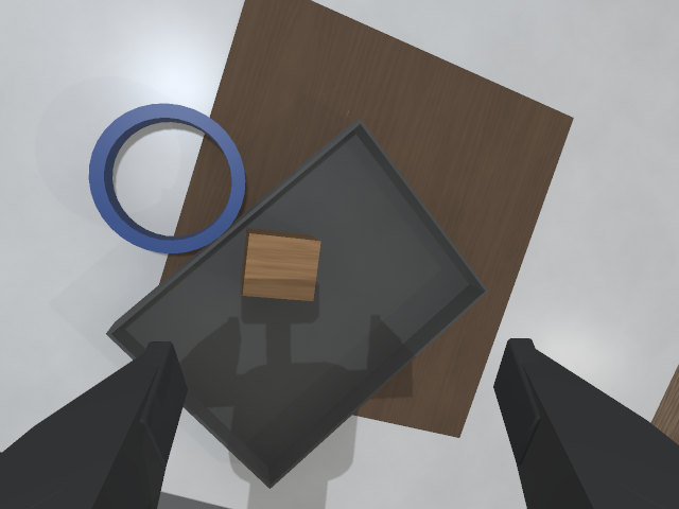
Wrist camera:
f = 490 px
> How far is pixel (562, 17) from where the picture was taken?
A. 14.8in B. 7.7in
A
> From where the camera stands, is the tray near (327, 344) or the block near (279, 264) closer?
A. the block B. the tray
A
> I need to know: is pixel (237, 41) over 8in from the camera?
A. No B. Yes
B
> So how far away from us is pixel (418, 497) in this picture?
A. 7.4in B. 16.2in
B
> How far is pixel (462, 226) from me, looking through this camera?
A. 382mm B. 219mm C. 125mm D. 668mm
A
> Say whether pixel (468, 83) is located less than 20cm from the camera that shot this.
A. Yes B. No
B
